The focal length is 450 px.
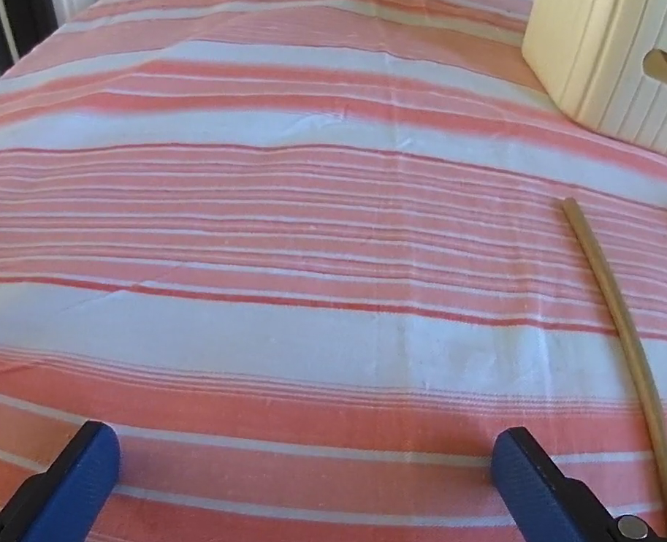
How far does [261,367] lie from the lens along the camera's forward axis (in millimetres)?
122

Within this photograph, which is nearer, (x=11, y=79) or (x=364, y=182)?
(x=364, y=182)

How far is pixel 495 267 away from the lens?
0.154 metres

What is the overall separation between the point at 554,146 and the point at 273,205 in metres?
0.153

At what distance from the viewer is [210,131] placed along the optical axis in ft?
0.639

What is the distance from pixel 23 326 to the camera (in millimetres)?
123

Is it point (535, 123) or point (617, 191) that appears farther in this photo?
point (535, 123)

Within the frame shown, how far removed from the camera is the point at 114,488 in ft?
0.314

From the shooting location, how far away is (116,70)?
237mm

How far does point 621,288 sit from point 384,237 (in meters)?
0.098

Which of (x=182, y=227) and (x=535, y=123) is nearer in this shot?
(x=182, y=227)

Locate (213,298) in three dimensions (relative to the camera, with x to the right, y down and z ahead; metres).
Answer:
(-0.037, 0.008, 0.136)

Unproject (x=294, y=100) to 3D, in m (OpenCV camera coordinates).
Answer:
(-0.019, -0.085, 0.214)

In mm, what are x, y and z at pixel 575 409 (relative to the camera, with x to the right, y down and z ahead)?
(75, 41, 119)

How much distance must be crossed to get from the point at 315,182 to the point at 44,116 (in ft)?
0.544

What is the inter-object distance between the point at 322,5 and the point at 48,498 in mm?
365

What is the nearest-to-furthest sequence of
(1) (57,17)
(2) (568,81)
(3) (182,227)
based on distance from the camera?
(3) (182,227) < (2) (568,81) < (1) (57,17)

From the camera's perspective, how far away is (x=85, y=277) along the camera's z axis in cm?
13.8

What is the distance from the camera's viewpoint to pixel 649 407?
0.389 feet

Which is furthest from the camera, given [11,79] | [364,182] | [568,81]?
[11,79]

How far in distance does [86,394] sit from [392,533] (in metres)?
0.092

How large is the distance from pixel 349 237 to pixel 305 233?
0.015 metres

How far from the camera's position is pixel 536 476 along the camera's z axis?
8.3cm
